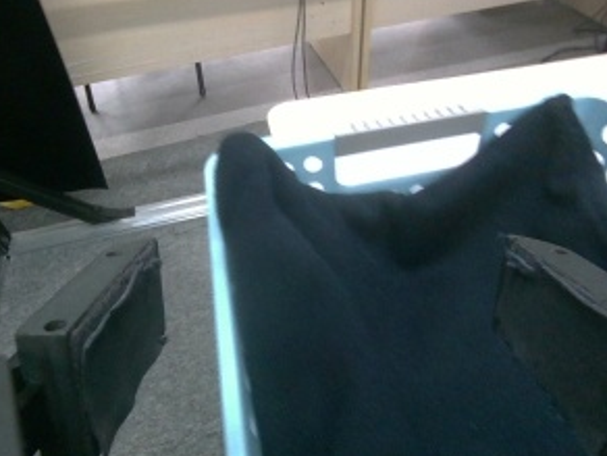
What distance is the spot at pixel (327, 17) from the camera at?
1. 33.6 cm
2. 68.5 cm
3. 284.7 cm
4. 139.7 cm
4. 139.7 cm
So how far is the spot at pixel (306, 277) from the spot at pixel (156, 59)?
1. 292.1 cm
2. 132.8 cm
2. 132.8 cm
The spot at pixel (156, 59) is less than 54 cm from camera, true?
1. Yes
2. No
2. No
